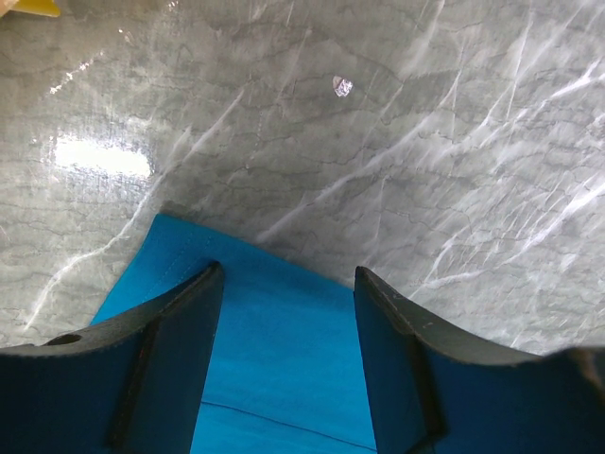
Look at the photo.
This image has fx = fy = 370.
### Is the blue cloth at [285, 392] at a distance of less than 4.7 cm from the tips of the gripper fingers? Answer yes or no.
No

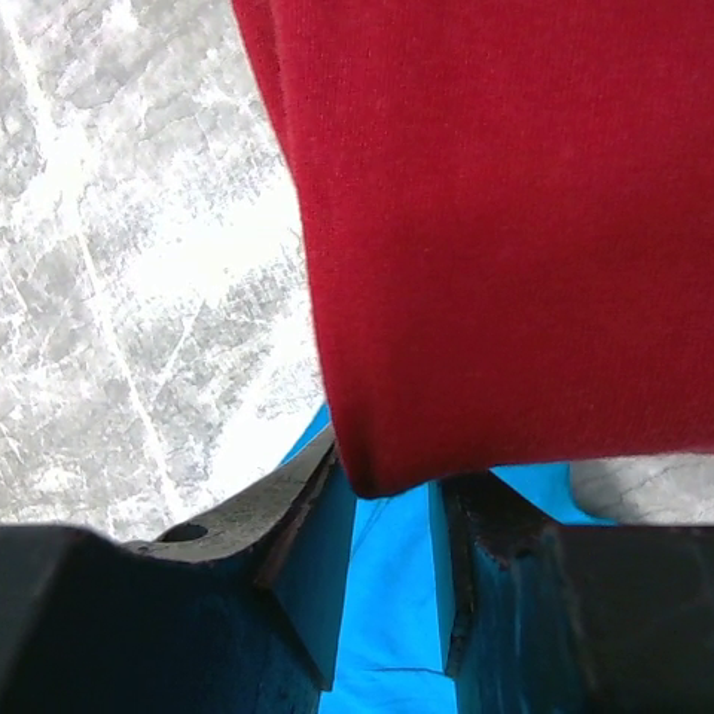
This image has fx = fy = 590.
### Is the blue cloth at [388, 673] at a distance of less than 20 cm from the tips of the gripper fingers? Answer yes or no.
Yes

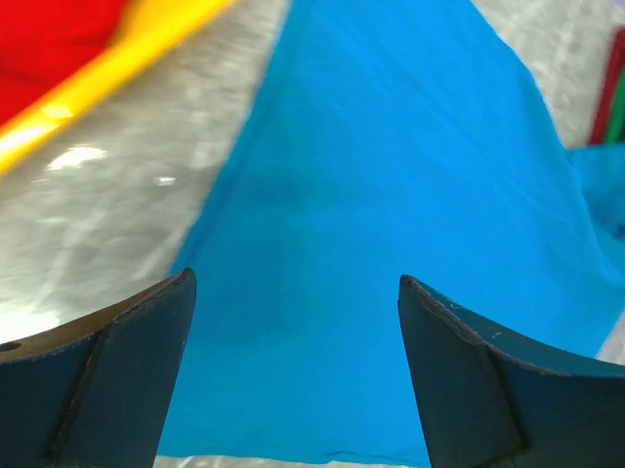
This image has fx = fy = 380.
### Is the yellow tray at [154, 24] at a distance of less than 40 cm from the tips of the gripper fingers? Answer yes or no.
Yes

